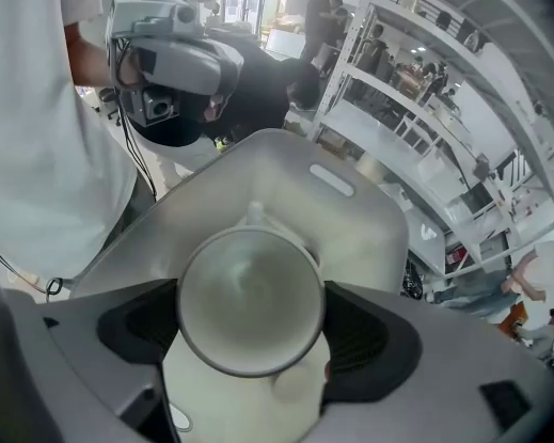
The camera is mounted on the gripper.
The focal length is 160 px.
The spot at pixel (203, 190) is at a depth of 17.5 cm.
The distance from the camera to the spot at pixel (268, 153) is 24.9 cm.
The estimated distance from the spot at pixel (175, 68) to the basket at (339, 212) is 29.8 cm.
